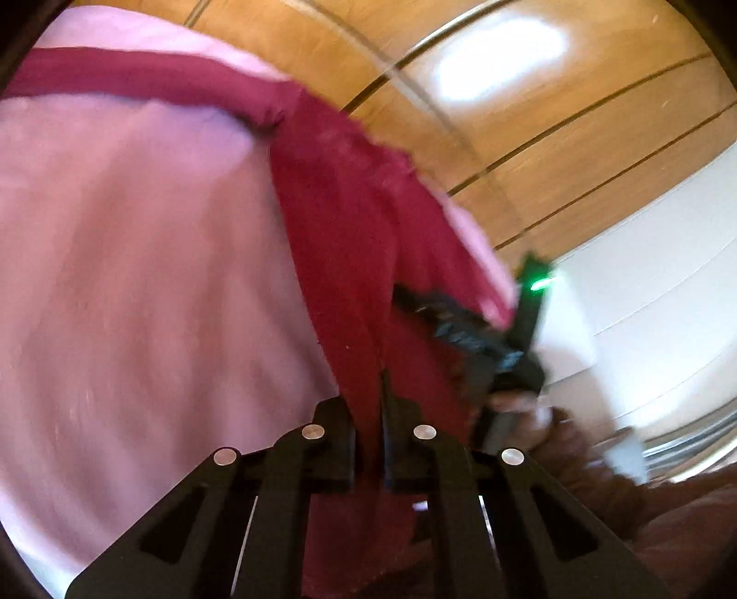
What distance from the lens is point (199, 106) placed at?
0.556ft

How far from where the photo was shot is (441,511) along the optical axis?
5.1 centimetres

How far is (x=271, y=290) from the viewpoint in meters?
0.163

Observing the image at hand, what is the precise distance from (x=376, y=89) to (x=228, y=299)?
55.6cm

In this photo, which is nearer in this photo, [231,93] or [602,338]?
[231,93]

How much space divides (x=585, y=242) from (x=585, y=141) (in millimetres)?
629

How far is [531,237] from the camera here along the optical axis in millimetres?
981

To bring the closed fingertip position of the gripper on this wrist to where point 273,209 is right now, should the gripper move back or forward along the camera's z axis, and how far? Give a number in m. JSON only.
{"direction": "forward", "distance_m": 0.063}

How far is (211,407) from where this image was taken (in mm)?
110

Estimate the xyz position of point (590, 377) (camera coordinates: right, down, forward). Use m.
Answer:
(1.052, 0.335, 1.026)

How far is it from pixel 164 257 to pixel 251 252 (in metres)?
0.057

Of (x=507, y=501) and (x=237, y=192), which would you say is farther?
(x=237, y=192)

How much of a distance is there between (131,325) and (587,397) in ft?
5.042

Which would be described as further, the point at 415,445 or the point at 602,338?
the point at 602,338

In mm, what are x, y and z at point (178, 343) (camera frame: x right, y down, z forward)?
(-87, 17, 109)

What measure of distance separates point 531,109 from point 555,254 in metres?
0.800

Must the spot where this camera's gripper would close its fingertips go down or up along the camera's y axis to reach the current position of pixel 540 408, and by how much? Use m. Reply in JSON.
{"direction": "down", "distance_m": 0.076}

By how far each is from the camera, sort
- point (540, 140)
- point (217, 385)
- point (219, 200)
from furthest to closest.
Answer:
point (540, 140)
point (219, 200)
point (217, 385)

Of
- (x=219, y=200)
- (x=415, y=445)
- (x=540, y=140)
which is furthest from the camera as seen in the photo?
(x=540, y=140)

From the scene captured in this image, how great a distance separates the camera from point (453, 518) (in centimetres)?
4.7

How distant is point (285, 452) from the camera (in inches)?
2.68

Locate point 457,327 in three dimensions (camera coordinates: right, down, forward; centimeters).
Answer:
(7.1, 1.7, 22.1)

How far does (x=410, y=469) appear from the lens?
6.9 cm

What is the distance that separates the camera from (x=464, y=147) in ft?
2.040

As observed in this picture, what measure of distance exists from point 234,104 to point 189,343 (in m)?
0.227

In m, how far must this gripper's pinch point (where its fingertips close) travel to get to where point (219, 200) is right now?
0.143

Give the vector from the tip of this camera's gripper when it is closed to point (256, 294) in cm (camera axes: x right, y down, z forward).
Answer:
(-6.3, -4.1, 2.3)
